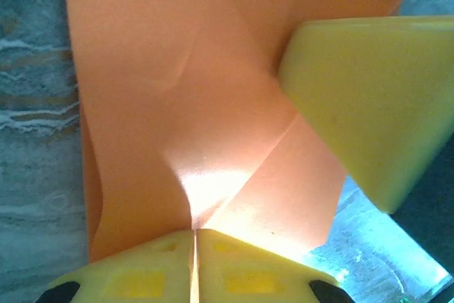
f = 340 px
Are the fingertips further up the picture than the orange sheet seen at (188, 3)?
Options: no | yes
no
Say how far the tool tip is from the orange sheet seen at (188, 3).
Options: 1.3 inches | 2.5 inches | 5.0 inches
2.5 inches
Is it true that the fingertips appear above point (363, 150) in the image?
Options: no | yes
no
